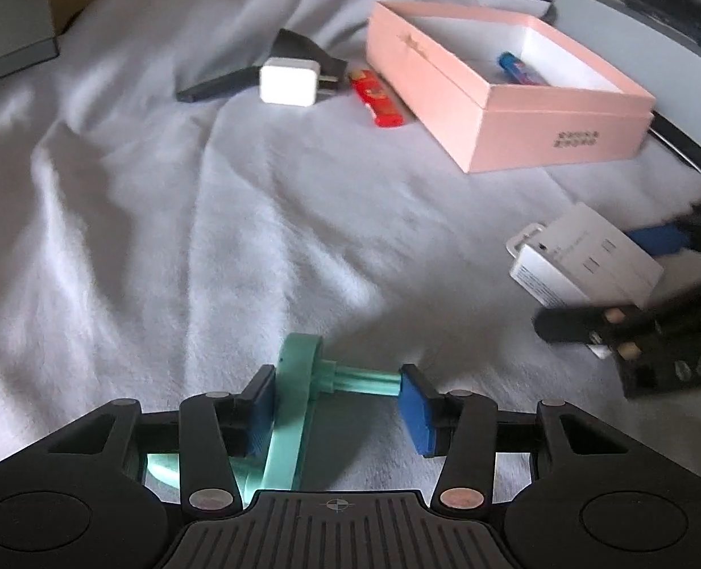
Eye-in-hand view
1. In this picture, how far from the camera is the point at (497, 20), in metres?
0.377m
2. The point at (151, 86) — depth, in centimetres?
30.9cm
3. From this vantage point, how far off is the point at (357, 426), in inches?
6.1in
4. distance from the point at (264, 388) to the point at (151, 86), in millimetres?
316mm
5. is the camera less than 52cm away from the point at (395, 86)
Yes
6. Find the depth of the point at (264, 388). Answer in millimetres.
113mm
